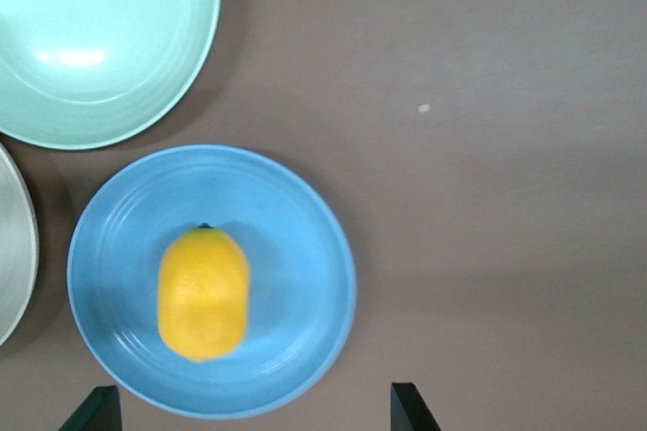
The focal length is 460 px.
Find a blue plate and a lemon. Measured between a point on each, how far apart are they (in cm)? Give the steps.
Blue plate: at (179, 188), depth ≈ 30.5 cm
Lemon: at (203, 288), depth ≈ 26.7 cm
Gap in the image plane ≈ 6.5 cm
Depth gap = 30.5 - 26.7 = 3.8 cm
Distance = sqrt(gap in the image plane^2 + depth gap^2) = sqrt(6.5^2 + 3.8^2) = 7.5 cm
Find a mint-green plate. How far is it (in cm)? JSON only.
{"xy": [68, 40], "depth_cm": 29.5}
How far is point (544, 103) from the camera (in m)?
0.296
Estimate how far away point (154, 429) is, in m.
0.362
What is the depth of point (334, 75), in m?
0.298
